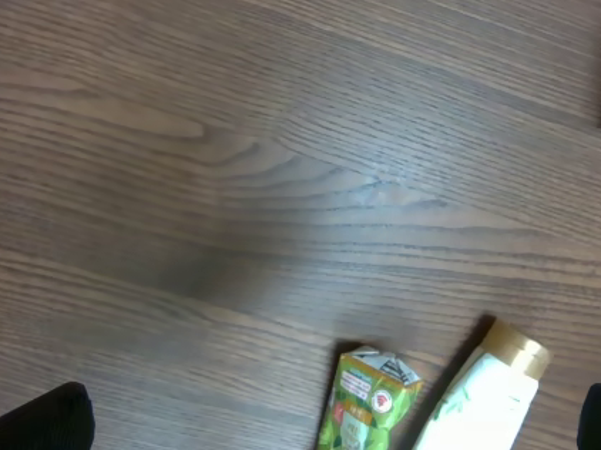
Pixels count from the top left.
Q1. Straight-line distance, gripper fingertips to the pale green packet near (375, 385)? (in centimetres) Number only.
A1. 23.0

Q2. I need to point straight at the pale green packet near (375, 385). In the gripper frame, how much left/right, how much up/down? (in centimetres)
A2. 3.2 to the right, 15.1 down

